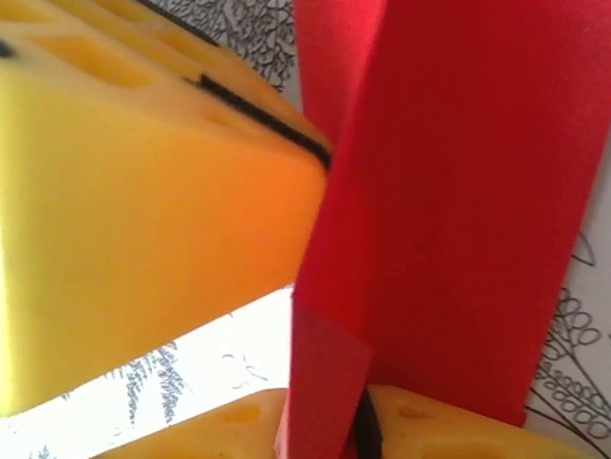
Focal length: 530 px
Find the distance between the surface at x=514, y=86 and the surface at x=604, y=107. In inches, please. 0.5 inches
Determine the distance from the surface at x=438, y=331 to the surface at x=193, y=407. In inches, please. 3.1 inches
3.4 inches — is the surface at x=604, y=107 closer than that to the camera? yes
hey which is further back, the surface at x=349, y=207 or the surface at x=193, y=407 the surface at x=193, y=407
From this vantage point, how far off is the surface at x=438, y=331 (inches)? 3.2 inches
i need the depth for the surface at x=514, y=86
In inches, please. 2.8 inches
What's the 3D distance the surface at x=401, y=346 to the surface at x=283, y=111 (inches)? 1.6 inches
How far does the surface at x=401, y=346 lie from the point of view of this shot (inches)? 3.3 inches
